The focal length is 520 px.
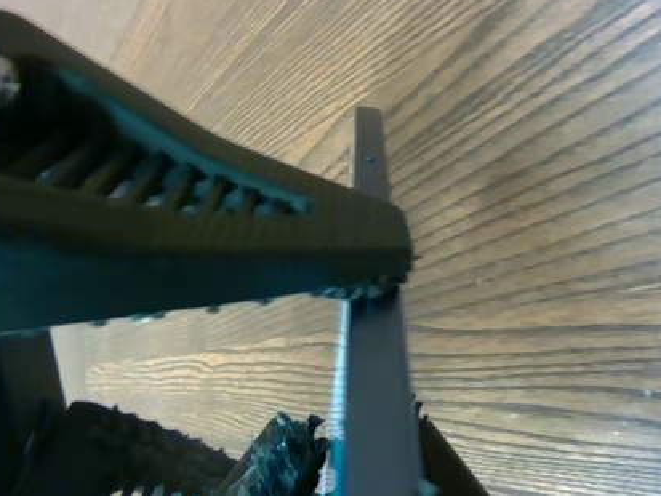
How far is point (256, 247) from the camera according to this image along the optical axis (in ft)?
0.20

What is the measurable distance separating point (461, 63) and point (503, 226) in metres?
0.07

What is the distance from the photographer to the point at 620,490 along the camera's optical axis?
172 millimetres

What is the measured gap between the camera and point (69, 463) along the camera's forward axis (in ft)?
0.41

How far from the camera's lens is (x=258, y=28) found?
0.36 meters

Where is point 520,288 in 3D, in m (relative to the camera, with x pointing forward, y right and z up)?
(0.202, 0.076, -0.016)

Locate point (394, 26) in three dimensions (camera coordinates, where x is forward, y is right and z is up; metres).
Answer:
(0.255, 0.032, 0.109)

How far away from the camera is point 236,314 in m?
0.40

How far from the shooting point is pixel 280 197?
0.250 feet

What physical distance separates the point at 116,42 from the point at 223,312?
389mm

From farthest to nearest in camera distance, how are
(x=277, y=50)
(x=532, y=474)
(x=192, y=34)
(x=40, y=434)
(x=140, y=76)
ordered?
(x=140, y=76) > (x=192, y=34) > (x=277, y=50) > (x=532, y=474) > (x=40, y=434)

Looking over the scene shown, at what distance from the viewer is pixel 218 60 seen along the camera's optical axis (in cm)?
41.1

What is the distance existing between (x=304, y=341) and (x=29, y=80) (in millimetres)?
261

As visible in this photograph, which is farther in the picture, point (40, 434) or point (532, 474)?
point (532, 474)

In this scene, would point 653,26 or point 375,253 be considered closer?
point 375,253

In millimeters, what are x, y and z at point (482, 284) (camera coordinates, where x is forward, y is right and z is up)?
(217, 65, -15)

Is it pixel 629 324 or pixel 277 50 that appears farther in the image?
pixel 277 50

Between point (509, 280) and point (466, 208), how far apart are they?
0.121 feet

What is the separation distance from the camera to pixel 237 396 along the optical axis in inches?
15.70

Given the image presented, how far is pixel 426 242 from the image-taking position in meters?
0.24

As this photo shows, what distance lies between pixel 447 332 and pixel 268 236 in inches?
7.23

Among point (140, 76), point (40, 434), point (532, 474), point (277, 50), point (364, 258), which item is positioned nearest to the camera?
point (364, 258)

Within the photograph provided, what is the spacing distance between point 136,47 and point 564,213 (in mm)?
519
